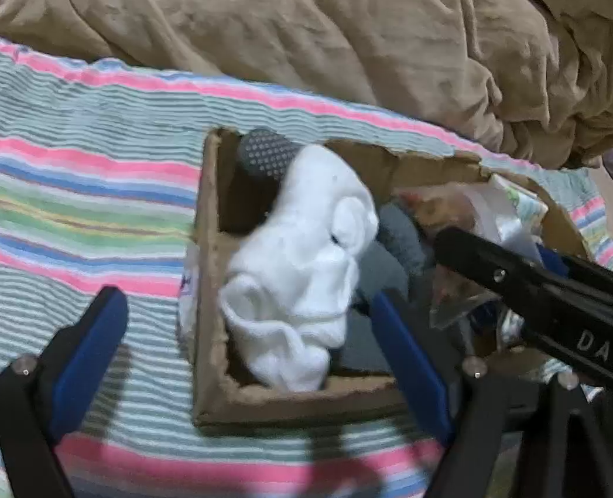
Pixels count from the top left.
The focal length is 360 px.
[request] Depth-wise, how much farther is pixel (380, 68) than pixel (154, 39)? Reply in plain English.
[reply] The camera's distance to pixel (380, 68) is greater than its distance to pixel (154, 39) by 4.2cm.
[request] Depth-wise, how much farther is pixel (315, 72) than pixel (190, 177)? Reply in plain English.
[reply] The camera's distance to pixel (315, 72) is greater than its distance to pixel (190, 177) by 8.7cm.
[request] Depth-wise, how much farther is pixel (523, 148) than pixel (281, 204)? Reply in plain English.
[reply] The camera's distance to pixel (523, 148) is greater than its distance to pixel (281, 204) by 29.3cm.
[request] What's the straight distance from pixel (281, 204) over to pixel (380, 68)? Reply in plain English.
[reply] The direct distance between pixel (281, 204) and pixel (380, 68) works out to 24.8cm.
